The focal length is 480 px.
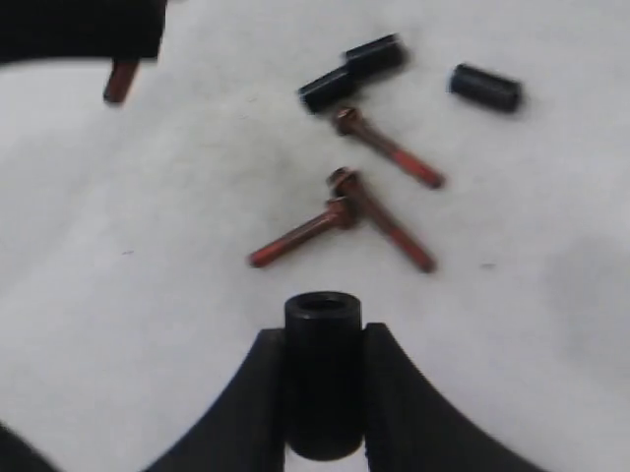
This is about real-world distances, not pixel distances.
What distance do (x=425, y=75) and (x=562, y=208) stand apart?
101mm

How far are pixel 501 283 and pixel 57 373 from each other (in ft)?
0.915

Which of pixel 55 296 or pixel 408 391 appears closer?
pixel 408 391

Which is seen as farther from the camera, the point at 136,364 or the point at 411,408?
the point at 136,364

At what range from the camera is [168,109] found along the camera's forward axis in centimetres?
33.2

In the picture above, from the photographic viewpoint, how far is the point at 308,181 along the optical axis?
27.5 centimetres

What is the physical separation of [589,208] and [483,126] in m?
0.063

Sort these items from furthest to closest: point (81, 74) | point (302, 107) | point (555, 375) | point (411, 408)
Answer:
1. point (81, 74)
2. point (302, 107)
3. point (555, 375)
4. point (411, 408)

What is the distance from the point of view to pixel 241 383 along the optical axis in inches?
3.53

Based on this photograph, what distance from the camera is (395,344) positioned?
0.102 meters

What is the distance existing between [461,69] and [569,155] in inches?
2.65

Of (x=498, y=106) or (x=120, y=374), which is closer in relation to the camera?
(x=498, y=106)

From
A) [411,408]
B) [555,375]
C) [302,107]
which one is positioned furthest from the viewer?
[302,107]

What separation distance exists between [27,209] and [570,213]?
0.363 metres

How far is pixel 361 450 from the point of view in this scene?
0.225m

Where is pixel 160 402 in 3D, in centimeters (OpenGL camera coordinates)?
(-9.0, -10.8, -27.8)

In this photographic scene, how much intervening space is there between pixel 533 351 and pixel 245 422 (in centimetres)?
16.7

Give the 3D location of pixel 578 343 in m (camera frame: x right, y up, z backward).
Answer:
(0.108, -0.053, -0.201)

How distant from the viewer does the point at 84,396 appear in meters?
0.303

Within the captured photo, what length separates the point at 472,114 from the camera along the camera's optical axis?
248 millimetres

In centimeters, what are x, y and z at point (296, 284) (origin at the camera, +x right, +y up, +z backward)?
(-1.1, -3.8, -26.2)

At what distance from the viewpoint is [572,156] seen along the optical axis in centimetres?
22.4

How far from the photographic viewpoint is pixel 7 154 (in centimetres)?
38.9
